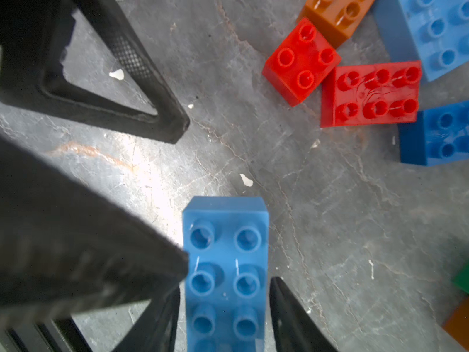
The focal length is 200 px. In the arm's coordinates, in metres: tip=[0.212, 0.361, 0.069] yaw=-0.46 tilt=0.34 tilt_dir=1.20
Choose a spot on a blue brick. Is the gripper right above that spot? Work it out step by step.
Blue brick: pixel (225, 268)
Where the gripper would land: (225, 288)
Error right in the picture ≈ 0.001 m
Error up in the picture ≈ 0.021 m
Picture right, in the arm's axes = (cos(yaw), sin(yaw)) = (cos(-0.46), sin(-0.46)) = (0.896, -0.444)
Picture up, in the arm's axes = (-sin(yaw), cos(yaw)) = (0.444, 0.896)
Move = error right × picture right + error up × picture up = 0.001 × (0.896, -0.444) + 0.021 × (0.444, 0.896) = (0.010, 0.018) m
New position = tip + move = (0.212, 0.361) + (0.010, 0.018) = (0.222, 0.379) m
Length of the move = √(0.010² + 0.018²) = 0.021 m
Lined up (within 0.02 m)? 0.021 ≥ 0.02, so no
